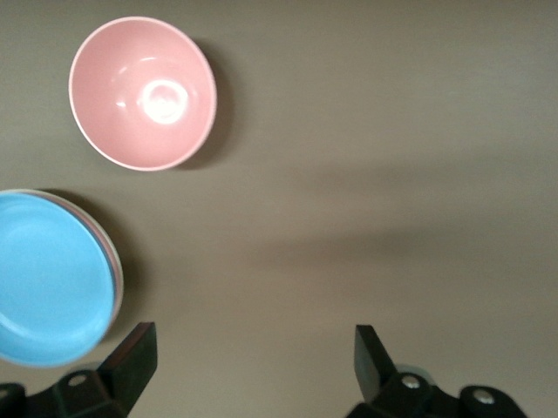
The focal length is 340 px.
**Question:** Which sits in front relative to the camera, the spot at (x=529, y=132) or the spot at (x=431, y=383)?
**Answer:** The spot at (x=431, y=383)

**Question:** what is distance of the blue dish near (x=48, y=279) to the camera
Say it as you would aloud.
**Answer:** Thirty-nine centimetres

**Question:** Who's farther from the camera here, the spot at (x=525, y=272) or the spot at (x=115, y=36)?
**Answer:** The spot at (x=525, y=272)

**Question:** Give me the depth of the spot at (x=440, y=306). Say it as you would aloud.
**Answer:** Forty-one centimetres

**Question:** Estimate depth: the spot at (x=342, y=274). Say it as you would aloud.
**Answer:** Forty centimetres

